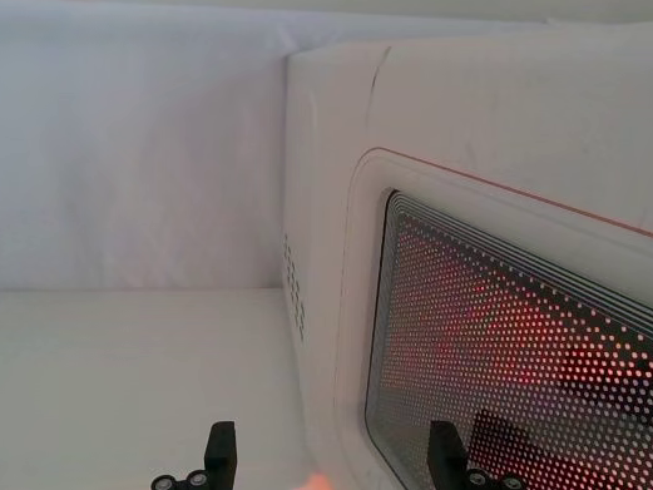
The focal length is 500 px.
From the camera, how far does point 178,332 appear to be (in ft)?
1.539

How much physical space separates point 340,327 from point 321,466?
0.119 metres

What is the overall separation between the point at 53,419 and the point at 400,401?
0.266 m

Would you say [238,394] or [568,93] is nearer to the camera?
[568,93]

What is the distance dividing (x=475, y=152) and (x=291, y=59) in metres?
0.350

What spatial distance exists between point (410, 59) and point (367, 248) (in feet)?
0.319

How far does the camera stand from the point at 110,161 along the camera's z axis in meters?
0.497

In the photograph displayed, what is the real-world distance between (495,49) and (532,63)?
0.053 feet

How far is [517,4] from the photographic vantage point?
2.081 feet

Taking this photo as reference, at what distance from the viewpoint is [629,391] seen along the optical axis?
0.119m

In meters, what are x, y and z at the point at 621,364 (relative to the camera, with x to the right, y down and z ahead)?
(0.071, 0.029, 0.120)

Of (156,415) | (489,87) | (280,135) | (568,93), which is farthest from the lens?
(280,135)

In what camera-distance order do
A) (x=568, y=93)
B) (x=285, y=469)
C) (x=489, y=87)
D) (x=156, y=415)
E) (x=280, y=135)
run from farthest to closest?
(x=280, y=135) → (x=156, y=415) → (x=285, y=469) → (x=489, y=87) → (x=568, y=93)

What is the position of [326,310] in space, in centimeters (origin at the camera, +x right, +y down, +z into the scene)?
(0.0, 3.6, 27.1)

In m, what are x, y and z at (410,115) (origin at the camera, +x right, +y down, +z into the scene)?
(0.030, -0.047, 0.184)

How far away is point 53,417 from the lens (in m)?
0.347

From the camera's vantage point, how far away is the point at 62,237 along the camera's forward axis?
51.5 centimetres

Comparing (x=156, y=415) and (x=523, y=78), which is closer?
(x=523, y=78)

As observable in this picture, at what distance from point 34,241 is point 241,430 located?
12.81 inches

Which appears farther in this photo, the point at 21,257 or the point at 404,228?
the point at 21,257

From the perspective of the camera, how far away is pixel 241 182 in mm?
524

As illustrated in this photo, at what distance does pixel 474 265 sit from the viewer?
170 mm

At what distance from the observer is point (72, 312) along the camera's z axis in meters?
0.486
